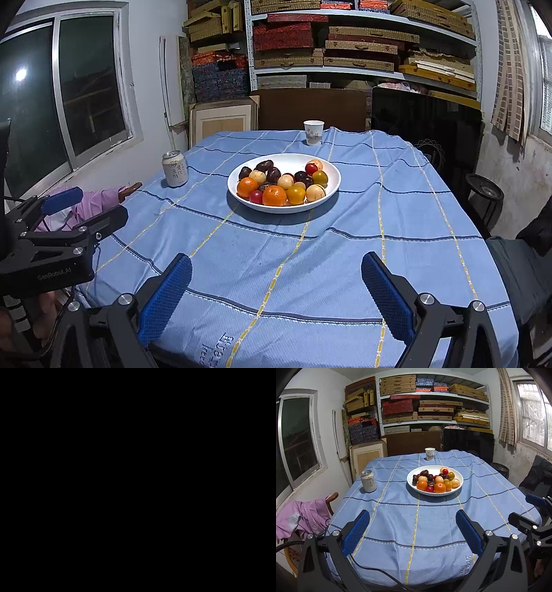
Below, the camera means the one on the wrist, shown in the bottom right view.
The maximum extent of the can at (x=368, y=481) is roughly 4 in.
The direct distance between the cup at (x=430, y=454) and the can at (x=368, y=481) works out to 19 in.
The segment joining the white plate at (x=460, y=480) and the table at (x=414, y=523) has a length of 11 in.
